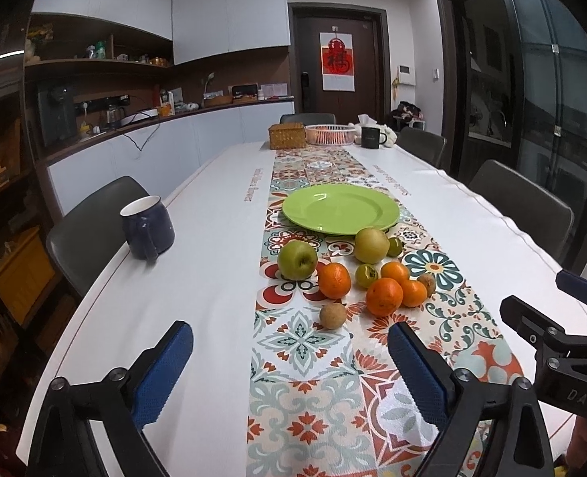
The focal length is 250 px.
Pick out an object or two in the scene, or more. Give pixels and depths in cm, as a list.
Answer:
- patterned runner (304, 354): 21.6 cm
- white table (197, 262): 35.2 cm

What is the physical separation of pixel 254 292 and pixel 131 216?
231 mm

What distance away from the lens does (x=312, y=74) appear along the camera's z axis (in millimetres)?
2085

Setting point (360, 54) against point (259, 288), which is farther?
point (360, 54)

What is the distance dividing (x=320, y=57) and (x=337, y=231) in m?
2.449

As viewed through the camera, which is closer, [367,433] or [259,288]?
[367,433]

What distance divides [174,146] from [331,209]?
152.0 cm

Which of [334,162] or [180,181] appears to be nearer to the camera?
[334,162]

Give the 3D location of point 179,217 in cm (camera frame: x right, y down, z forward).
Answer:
(-24.9, -5.0, 50.1)

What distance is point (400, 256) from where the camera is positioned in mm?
338

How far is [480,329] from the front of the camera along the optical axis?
210mm

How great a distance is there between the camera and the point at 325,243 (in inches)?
14.88

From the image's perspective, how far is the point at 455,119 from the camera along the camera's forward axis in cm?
155.9

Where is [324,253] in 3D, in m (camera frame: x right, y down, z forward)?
(0.045, 0.022, 0.355)

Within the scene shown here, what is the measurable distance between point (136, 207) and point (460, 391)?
0.467m

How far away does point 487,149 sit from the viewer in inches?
66.74

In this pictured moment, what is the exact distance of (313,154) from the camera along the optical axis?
36.12 inches

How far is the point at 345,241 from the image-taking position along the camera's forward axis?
0.380 metres
